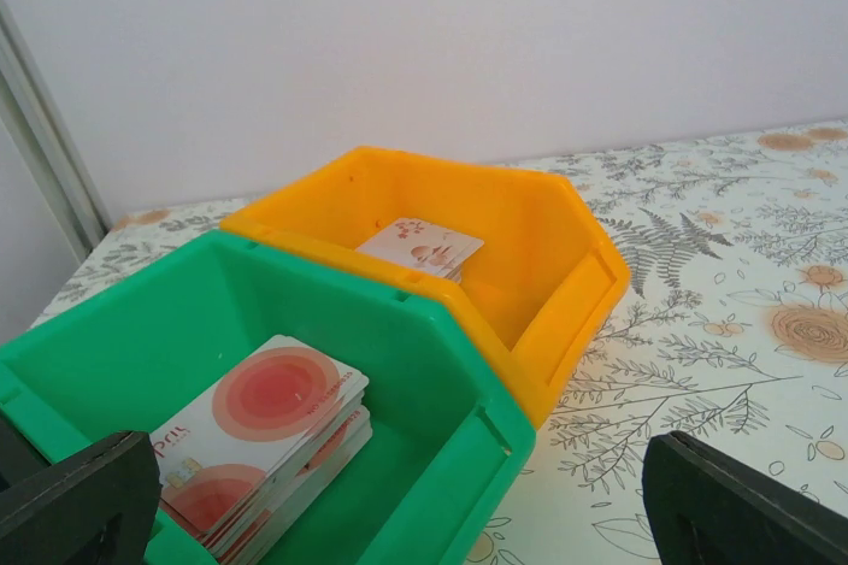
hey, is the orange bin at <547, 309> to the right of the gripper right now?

yes

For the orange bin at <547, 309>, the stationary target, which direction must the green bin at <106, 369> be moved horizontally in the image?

right

